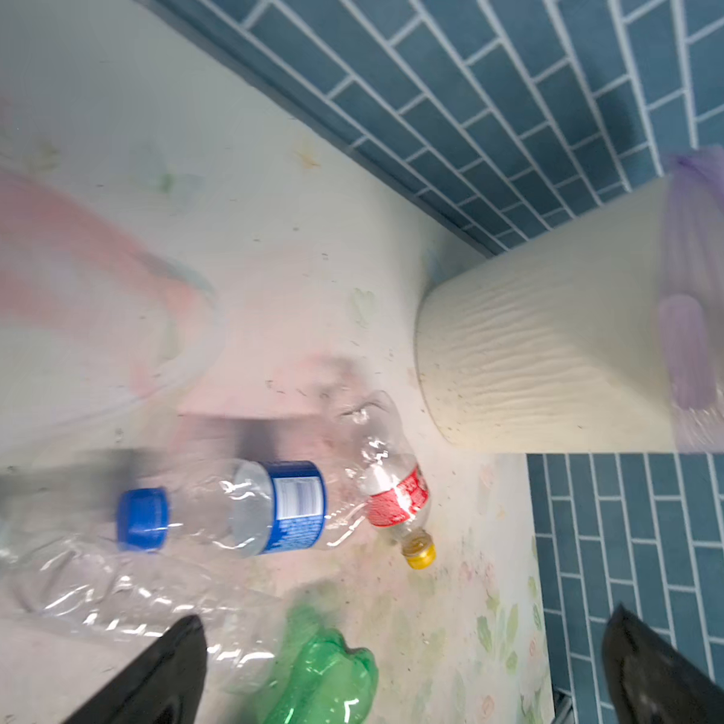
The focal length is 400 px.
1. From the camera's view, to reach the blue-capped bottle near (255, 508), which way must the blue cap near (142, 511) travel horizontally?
Right.
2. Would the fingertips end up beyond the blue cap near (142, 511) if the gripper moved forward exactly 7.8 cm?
No.
